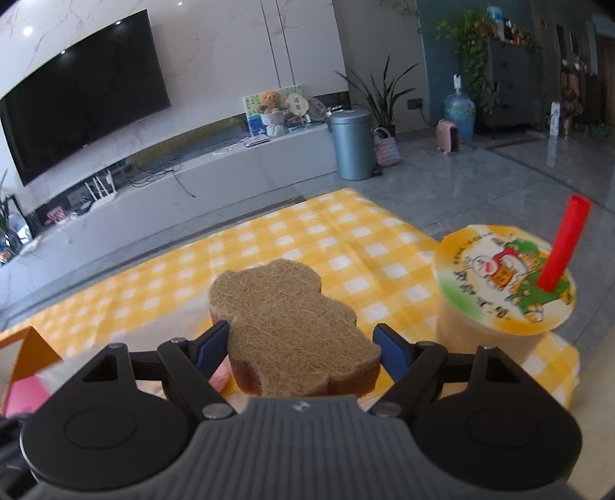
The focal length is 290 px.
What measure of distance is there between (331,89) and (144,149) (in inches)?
49.13

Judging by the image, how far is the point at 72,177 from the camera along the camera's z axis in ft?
4.44

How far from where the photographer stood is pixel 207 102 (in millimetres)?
1464

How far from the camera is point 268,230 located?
514 millimetres

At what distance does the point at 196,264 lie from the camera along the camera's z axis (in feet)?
1.56

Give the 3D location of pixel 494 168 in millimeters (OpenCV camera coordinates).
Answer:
(1188, -563, 1446)

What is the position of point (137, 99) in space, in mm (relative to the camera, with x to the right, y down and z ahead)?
(-915, -885, 1224)

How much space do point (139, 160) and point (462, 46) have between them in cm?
253.5

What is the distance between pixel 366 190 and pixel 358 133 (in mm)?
309

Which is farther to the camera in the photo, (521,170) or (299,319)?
(521,170)

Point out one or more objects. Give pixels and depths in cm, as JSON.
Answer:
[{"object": "sealed milk tea cup", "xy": [500, 292], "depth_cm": 11.2}, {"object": "brown bear-shaped sponge", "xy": [285, 319], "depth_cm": 12.8}]

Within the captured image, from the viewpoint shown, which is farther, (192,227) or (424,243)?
(192,227)

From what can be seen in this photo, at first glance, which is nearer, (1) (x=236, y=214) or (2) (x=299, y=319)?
(2) (x=299, y=319)

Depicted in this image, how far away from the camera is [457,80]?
1.69 metres

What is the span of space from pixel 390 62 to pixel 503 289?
216.6 cm

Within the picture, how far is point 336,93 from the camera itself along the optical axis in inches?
66.08

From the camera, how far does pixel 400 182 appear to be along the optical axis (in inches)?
57.48

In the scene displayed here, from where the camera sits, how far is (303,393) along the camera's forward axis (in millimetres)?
97
